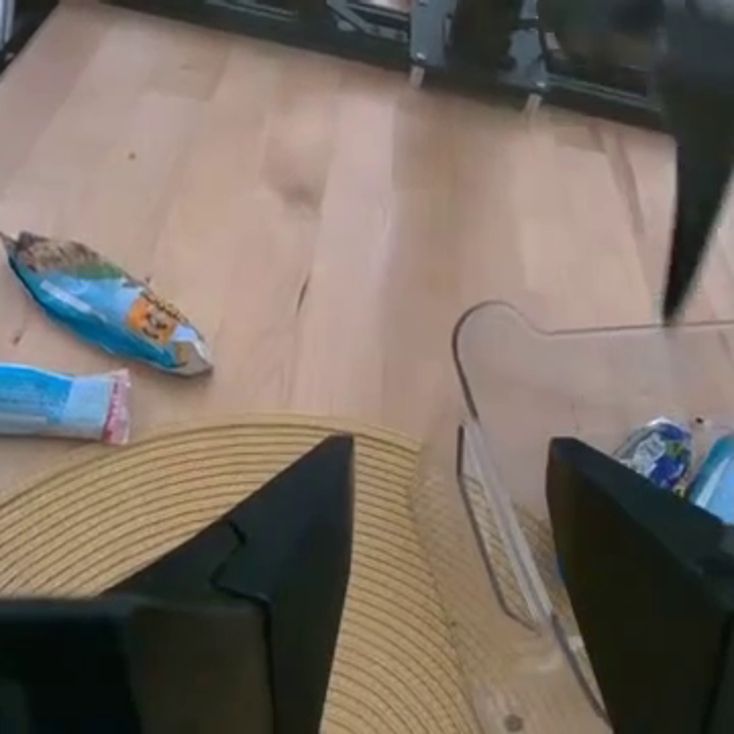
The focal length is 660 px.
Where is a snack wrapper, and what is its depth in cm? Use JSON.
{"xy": [90, 294], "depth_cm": 33.3}
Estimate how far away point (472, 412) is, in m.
0.365
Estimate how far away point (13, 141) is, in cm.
42.0
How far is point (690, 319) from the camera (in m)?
0.459
